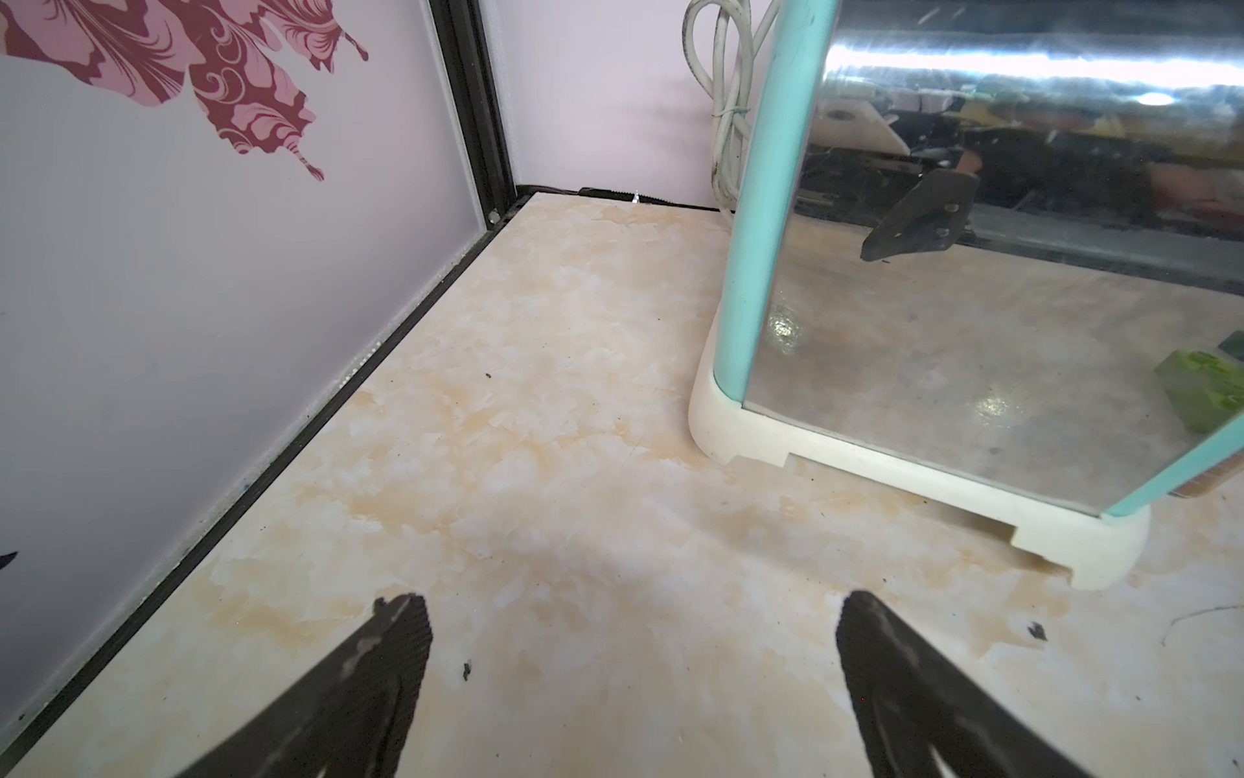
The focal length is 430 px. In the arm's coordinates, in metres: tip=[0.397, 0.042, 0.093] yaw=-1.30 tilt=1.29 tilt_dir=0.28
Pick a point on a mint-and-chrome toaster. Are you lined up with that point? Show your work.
Mint-and-chrome toaster: at (1010, 268)
Where the gripper would land if it went straight down: (631, 713)
Error right in the image: about 0.109 m
Error up in the image: about 0.075 m
Image right, in the arm's axes = (cos(yaw), sin(yaw)) = (cos(-1.30), sin(-1.30)) = (0.267, -0.964)
Image up, in the arm's axes = (-sin(yaw), cos(yaw)) = (0.964, 0.267)
Move = error right * image right + error up * image up = 0.109 * (0.267, -0.964) + 0.075 * (0.964, 0.267) = (0.101, -0.085) m
Target = tip + move = (0.397, 0.042) + (0.101, -0.085) = (0.498, -0.043) m
Length of the move = sqrt(0.101^2 + (-0.085)^2) = 0.132 m
Lined up (within 0.02 m)? 0.132 >= 0.02, so no
